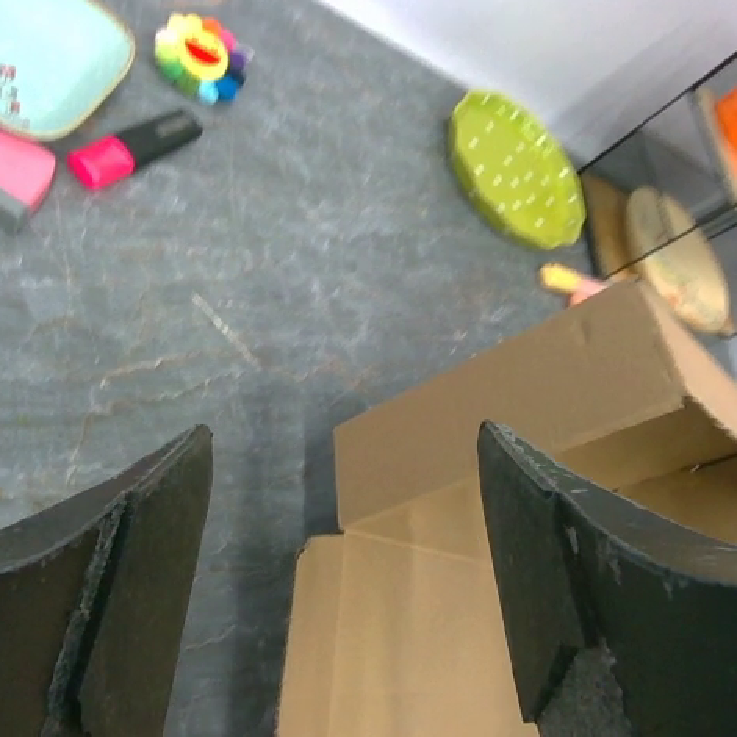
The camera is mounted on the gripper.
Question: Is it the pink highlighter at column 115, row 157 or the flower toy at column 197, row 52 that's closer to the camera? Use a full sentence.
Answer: From the camera's viewpoint, the closer of the pink highlighter at column 115, row 157 and the flower toy at column 197, row 52 is the pink highlighter.

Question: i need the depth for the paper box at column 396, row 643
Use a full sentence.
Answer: The paper box at column 396, row 643 appears at a camera distance of 388 millimetres.

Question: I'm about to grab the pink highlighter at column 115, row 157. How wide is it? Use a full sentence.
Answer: Measured across, the pink highlighter at column 115, row 157 comes to 27 millimetres.

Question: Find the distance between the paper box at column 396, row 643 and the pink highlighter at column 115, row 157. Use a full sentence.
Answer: As the crow flies, the paper box at column 396, row 643 to the pink highlighter at column 115, row 157 is 360 millimetres.

